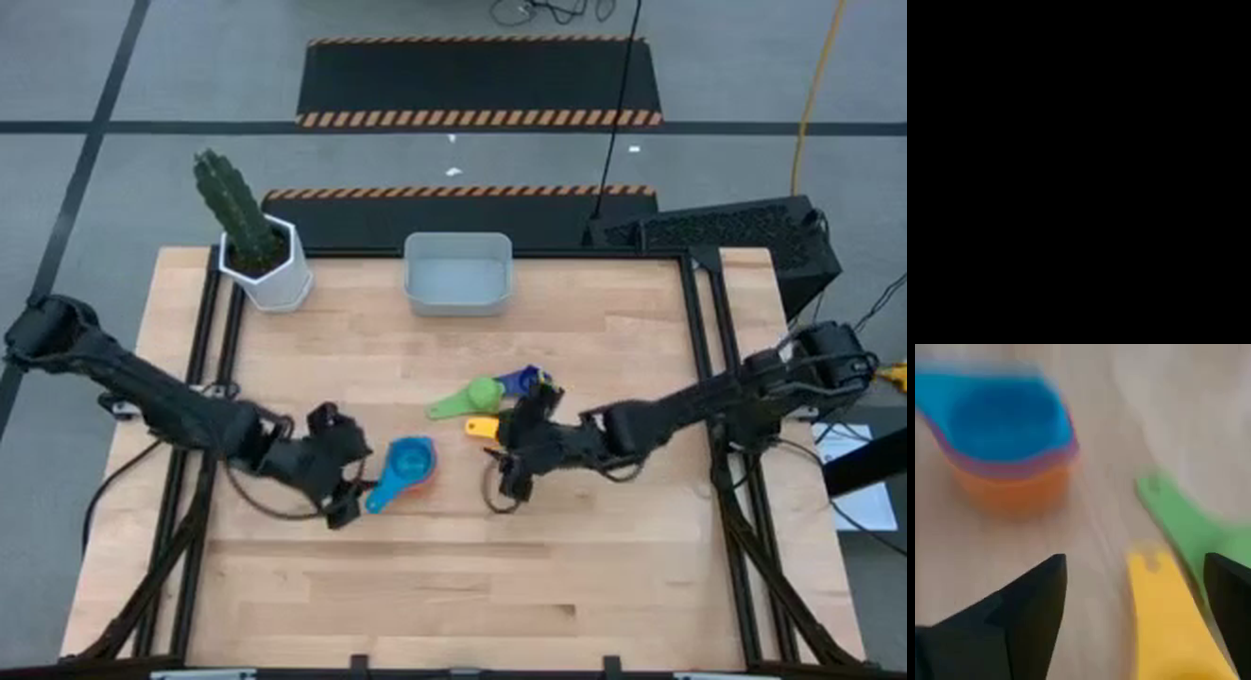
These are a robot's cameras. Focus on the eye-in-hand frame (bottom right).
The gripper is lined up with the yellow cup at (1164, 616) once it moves 1 in to the right and 2 in down.
